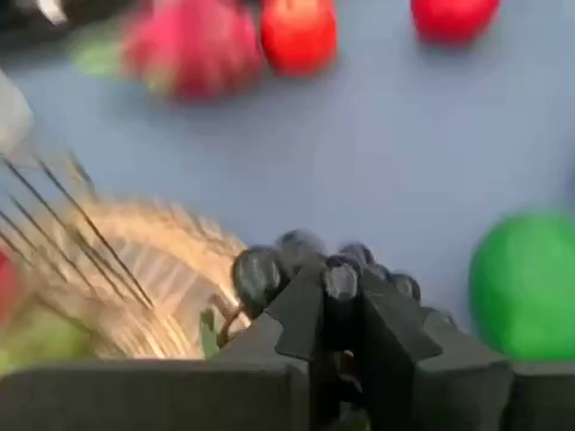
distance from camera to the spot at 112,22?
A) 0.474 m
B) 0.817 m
A) 0.474 m
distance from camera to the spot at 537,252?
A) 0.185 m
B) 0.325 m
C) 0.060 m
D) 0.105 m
A) 0.185 m
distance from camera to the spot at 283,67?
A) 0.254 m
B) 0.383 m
B) 0.383 m
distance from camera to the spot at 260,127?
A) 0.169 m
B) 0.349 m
B) 0.349 m
